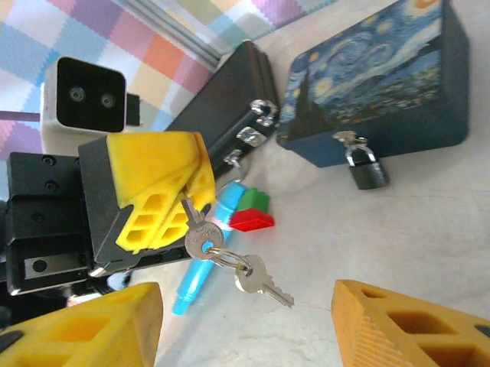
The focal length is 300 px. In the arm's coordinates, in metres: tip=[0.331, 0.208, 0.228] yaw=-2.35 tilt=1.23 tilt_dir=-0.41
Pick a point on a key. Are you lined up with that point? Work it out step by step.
Key: pixel (200, 233)
Going straight down, the gripper lands at: (464, 352)
Offset right in the image ≈ -0.032 m
Offset up in the image ≈ 0.034 m
Image right, in the arm's axes = (cos(yaw), sin(yaw)) = (cos(-2.35), sin(-2.35)) = (-0.703, -0.711)
Image up, in the arm's axes = (-sin(yaw), cos(yaw)) = (0.711, -0.703)
Move = offset right × image right + offset up × image up = -0.032 × (-0.703, -0.711) + 0.034 × (0.711, -0.703) = (0.047, -0.001) m
New position = tip + move = (0.331, 0.208) + (0.047, -0.001) = (0.378, 0.207) m
Distance to move = √(0.047² + (-0.001)²) = 0.047 m
Lined up (within 0.02 m)? 0.047 ≥ 0.02, so no
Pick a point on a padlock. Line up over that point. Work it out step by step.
Padlock: pixel (367, 170)
Going straight down, the gripper lands at: (464, 352)
Offset right in the image ≈ -0.018 m
Offset up in the image ≈ 0.161 m
Image right, in the arm's axes = (cos(yaw), sin(yaw)) = (cos(-2.35), sin(-2.35)) = (-0.703, -0.711)
Image up, in the arm's axes = (-sin(yaw), cos(yaw)) = (0.711, -0.703)
Move = offset right × image right + offset up × image up = -0.018 × (-0.703, -0.711) + 0.161 × (0.711, -0.703) = (0.127, -0.100) m
New position = tip + move = (0.331, 0.208) + (0.127, -0.100) = (0.458, 0.108) m
Distance to move = √(0.127² + (-0.100)²) = 0.162 m
Lined up before moving (within 0.02 m)? 0.162 ≥ 0.02, so no
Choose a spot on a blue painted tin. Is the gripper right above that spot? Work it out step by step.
Blue painted tin: pixel (367, 76)
Going straight down, the gripper lands at: (464, 352)
Offset right in the image ≈ 0.027 m (as if seen from straight overhead; perspective puts the point's pixel left of the landing spot)
Offset up in the image ≈ 0.216 m
Image right, in the arm's axes = (cos(yaw), sin(yaw)) = (cos(-2.35), sin(-2.35)) = (-0.703, -0.711)
Image up, in the arm's axes = (-sin(yaw), cos(yaw)) = (0.711, -0.703)
Move = offset right × image right + offset up × image up = 0.027 × (-0.703, -0.711) + 0.216 × (0.711, -0.703) = (0.135, -0.171) m
New position = tip + move = (0.331, 0.208) + (0.135, -0.171) = (0.466, 0.037) m
Distance to move = √(0.135² + (-0.171)²) = 0.218 m
Lined up (within 0.02 m)? 0.218 ≥ 0.02, so no
